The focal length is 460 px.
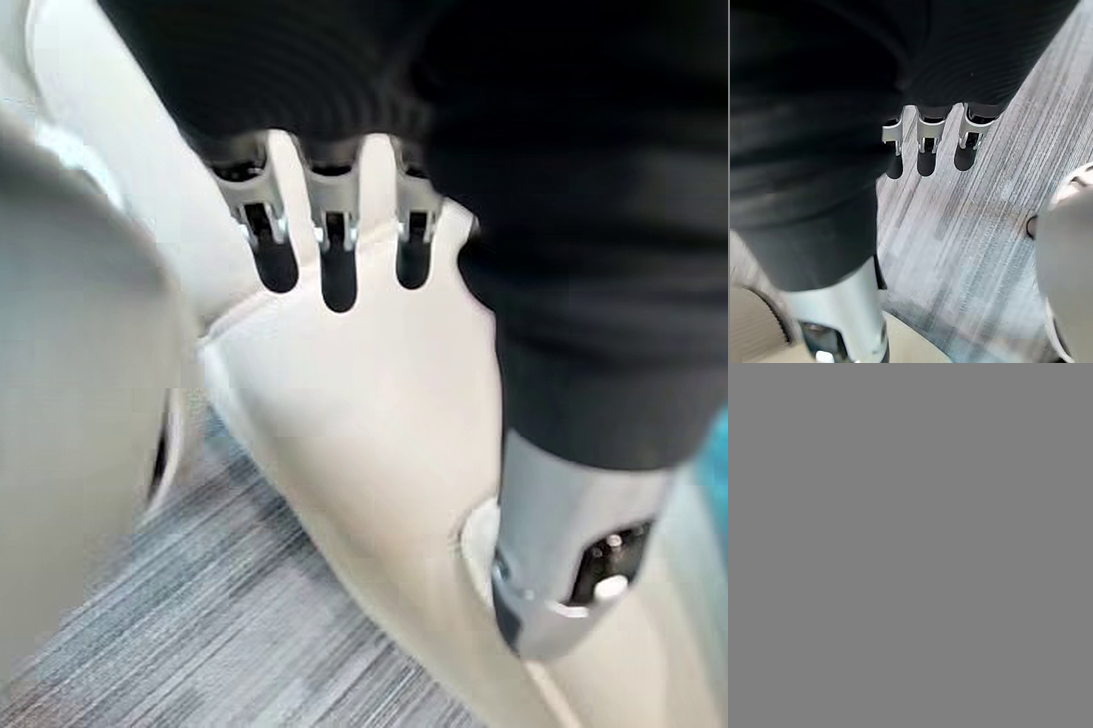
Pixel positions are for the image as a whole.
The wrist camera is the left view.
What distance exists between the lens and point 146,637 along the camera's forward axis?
19.75 inches

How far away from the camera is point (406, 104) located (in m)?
0.063

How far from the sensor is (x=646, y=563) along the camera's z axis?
0.255m

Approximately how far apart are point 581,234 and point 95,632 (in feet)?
1.991

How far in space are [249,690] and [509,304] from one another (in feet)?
2.090

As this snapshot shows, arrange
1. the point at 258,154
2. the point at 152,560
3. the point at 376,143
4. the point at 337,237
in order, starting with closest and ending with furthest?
the point at 258,154, the point at 337,237, the point at 376,143, the point at 152,560

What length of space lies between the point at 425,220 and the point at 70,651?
0.567 m

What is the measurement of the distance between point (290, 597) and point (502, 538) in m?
0.566

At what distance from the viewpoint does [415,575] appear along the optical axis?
328mm

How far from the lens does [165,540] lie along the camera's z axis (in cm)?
52.1

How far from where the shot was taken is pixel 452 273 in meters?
0.295

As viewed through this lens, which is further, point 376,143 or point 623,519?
point 376,143

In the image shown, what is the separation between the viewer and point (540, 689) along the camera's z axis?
0.286 m

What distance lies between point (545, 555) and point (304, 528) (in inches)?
22.05

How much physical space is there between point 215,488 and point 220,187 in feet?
1.574

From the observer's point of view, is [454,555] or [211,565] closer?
[454,555]

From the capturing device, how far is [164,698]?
50.1 centimetres

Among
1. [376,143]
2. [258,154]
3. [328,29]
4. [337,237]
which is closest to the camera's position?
[328,29]

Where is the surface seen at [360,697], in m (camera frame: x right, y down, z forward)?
(-0.005, 0.435, 0.588)

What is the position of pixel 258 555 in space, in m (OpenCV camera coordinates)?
(-0.128, 0.234, 0.560)

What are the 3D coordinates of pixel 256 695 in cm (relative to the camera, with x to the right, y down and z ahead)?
(-12.6, 39.2, 53.8)

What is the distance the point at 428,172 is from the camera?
6.1 cm

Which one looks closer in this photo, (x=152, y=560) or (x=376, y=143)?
(x=376, y=143)
